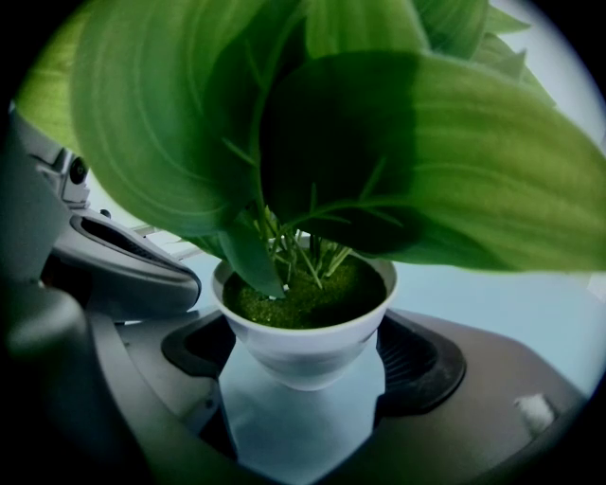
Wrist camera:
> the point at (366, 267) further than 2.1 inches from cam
Yes.
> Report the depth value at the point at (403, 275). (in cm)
22.2 centimetres.
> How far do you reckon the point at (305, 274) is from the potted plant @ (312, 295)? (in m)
0.017 metres.
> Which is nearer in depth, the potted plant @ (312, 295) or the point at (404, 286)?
The potted plant @ (312, 295).
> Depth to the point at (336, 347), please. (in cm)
6.4 centimetres.
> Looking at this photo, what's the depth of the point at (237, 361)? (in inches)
3.9 inches.
